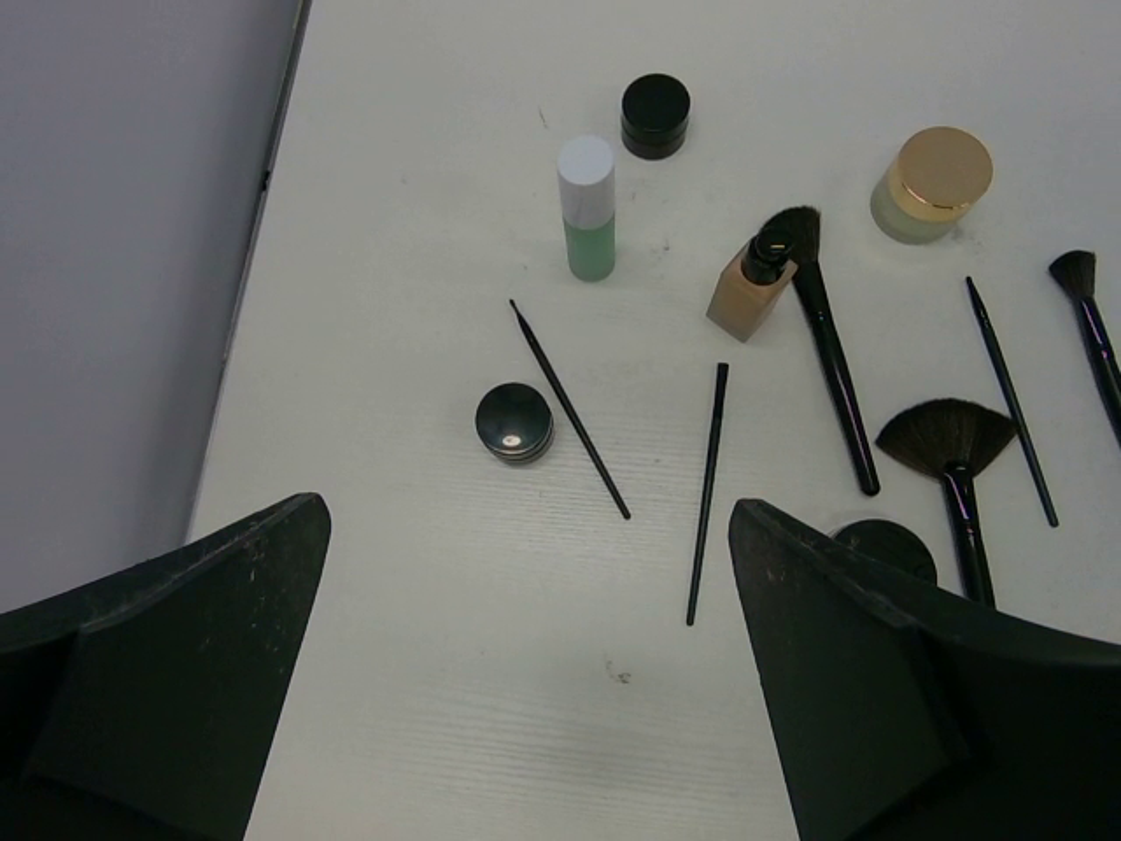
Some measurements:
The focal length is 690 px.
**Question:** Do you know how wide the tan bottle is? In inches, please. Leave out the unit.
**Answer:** 1.3

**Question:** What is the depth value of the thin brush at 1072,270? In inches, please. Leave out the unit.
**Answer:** 16.6

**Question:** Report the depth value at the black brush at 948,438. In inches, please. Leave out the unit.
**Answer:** 15.9

